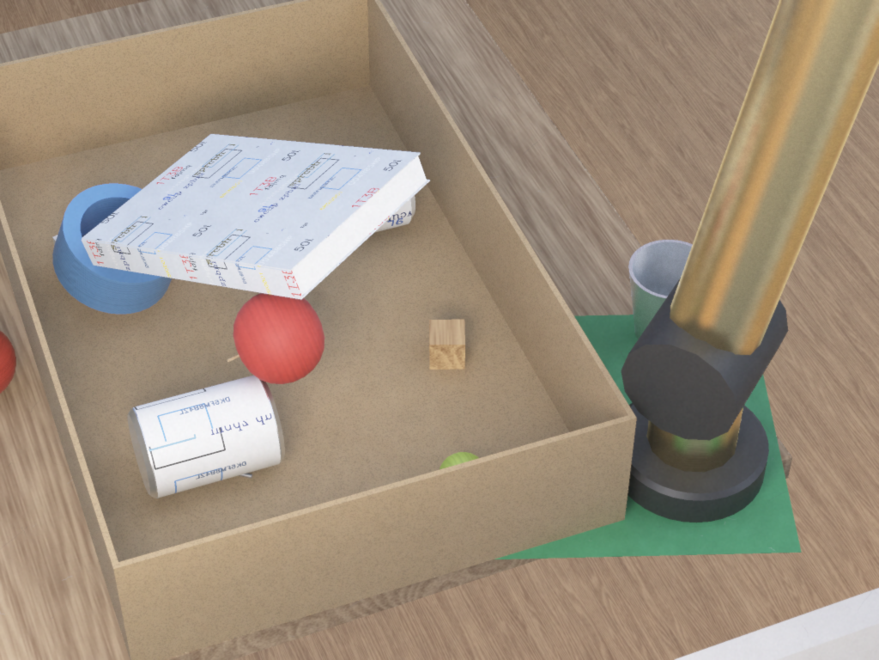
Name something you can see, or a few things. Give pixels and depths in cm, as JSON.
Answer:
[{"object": "block", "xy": [446, 345], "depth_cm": 156.8}]

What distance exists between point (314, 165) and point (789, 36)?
0.50 m

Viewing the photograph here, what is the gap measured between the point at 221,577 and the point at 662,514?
0.36 m

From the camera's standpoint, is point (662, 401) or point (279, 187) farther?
point (279, 187)

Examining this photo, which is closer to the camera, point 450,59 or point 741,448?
point 741,448

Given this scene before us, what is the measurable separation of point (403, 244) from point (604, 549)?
15.16 inches

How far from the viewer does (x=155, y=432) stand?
1.44m

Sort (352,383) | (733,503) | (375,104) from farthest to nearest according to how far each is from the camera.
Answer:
(375,104) → (352,383) → (733,503)

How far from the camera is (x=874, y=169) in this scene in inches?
126.32

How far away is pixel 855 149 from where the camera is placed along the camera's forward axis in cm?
324.8

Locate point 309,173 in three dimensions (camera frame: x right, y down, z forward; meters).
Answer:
(-0.107, -0.129, 1.530)

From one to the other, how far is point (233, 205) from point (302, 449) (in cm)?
20.7

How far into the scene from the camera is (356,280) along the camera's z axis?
166.6 cm

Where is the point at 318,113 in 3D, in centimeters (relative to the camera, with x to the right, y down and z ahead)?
(-12.0, -21.3, 183.3)

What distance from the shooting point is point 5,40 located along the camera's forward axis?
75.63 inches

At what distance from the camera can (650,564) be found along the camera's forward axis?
102.50 inches

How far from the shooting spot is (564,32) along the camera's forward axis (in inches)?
137.22

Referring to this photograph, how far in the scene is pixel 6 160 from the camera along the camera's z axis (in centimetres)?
176.5
